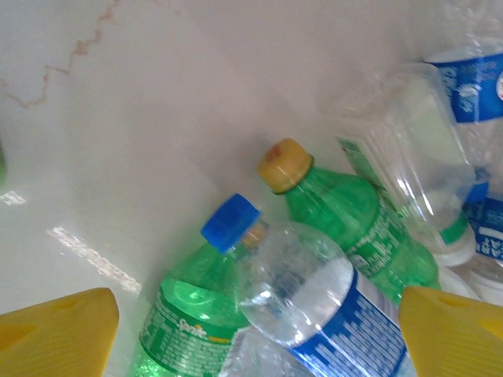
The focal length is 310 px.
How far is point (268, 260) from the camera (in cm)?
15.5
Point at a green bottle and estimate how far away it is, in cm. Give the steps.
Location: (194, 320)
Edges: (154, 304), (235, 338)
Span in the image = √((235 - 154)² + (338 - 304)²) = 88 px
Actual span ≈ 5.0 cm
Depth = focal length × actual span / span in the image = 310 × 5.0 / 88 = 17.6 cm
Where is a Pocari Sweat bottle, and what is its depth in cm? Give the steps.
Location: (302, 294)
Edges: (268, 337), (348, 261)
Span in the image = √((348 - 268)² + (337 - 261)²) = 110 px
Actual span ≈ 5.5 cm
Depth = focal length × actual span / span in the image = 310 × 5.5 / 110 = 15.5 cm
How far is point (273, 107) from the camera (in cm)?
20.8
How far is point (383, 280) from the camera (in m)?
0.192
